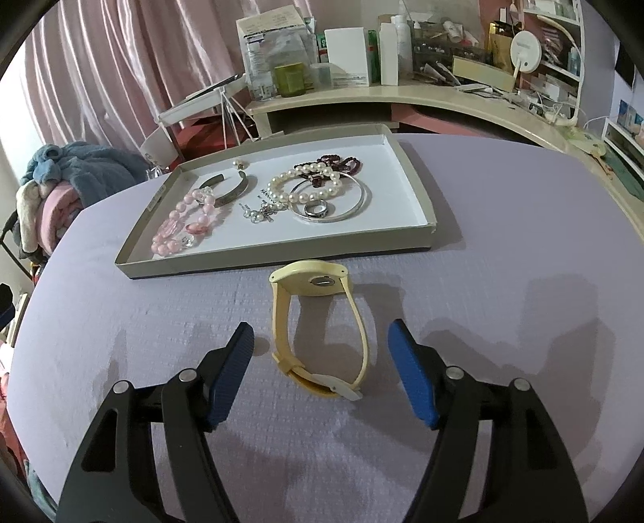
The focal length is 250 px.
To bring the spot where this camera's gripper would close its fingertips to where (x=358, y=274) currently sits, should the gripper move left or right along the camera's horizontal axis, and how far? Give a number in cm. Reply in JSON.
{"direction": "right", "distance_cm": 2.5}

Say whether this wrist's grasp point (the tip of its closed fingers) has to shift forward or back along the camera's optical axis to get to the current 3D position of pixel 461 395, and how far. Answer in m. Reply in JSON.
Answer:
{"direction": "back", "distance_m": 0.069}

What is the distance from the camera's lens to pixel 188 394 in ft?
0.207

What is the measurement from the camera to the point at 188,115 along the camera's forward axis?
1.629ft

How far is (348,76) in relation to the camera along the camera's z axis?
0.544 meters

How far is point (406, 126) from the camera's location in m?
0.577

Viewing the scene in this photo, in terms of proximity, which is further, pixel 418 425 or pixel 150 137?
pixel 150 137

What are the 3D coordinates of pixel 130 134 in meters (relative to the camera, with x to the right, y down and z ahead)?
(-0.894, -0.596, 0.785)

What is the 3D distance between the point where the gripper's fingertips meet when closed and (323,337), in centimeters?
2.2

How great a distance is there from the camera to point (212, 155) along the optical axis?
300 millimetres

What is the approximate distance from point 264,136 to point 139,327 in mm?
568

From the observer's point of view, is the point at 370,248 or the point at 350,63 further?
the point at 350,63

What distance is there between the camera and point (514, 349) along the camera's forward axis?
0.117 m

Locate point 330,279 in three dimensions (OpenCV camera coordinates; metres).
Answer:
(0.005, 0.010, 0.140)

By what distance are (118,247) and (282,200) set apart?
0.247 metres

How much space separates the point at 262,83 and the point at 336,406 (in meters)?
0.709

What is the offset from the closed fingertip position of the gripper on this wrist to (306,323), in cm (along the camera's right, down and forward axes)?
(-1.0, 0.3, 2.7)

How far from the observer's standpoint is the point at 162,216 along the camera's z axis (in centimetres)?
26.1

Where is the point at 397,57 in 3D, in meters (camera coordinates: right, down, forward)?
(0.206, -0.558, 0.484)

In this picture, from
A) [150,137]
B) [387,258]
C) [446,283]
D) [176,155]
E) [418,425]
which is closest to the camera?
[418,425]

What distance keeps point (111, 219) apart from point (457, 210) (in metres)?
0.512

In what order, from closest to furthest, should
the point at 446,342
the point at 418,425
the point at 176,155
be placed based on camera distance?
the point at 418,425 → the point at 446,342 → the point at 176,155

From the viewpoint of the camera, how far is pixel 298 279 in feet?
0.465

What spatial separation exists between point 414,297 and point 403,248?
0.124 ft

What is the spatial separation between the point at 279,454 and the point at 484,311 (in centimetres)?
15.5

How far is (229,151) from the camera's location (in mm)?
298

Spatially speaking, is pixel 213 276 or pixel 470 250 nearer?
pixel 470 250
